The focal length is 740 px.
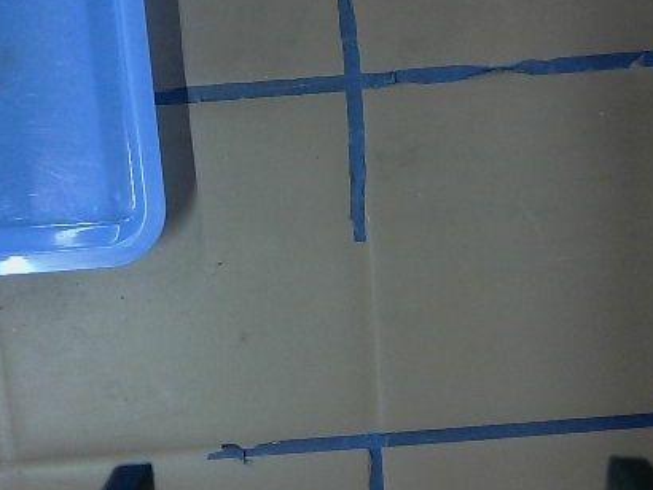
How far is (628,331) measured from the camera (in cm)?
49.5

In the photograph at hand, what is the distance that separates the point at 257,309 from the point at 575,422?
0.228m

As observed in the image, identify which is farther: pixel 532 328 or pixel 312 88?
pixel 532 328

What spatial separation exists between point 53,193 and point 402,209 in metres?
0.223

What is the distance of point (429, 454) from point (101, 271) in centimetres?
25.1

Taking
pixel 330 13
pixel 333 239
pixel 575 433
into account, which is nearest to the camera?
pixel 330 13

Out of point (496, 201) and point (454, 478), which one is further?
point (454, 478)

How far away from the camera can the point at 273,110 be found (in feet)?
1.512

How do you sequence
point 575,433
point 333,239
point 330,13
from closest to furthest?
point 330,13 < point 333,239 < point 575,433

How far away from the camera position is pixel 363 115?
0.462 m

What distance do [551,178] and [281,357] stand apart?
211mm

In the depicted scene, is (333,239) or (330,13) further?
(333,239)

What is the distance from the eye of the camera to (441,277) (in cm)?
48.5

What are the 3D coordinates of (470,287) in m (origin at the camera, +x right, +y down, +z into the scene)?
(0.094, 0.027, 0.487)

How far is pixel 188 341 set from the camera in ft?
1.614

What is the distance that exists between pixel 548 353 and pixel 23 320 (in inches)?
13.68

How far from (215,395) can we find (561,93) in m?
0.298

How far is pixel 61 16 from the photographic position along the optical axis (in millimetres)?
447

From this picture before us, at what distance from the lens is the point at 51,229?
18.63 inches

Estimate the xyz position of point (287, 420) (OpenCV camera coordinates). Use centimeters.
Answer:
(-2.6, 11.8, 50.5)

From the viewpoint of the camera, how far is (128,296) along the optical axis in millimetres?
485

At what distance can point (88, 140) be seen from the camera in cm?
46.4

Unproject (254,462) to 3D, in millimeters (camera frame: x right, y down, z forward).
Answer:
(-49, 148, 511)
